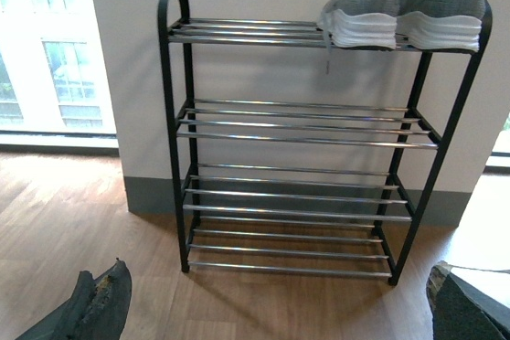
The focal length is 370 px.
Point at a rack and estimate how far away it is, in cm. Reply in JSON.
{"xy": [268, 222], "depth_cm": 96.0}
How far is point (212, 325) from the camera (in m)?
0.706
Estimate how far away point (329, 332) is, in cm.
69.8
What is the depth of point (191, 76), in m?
0.802
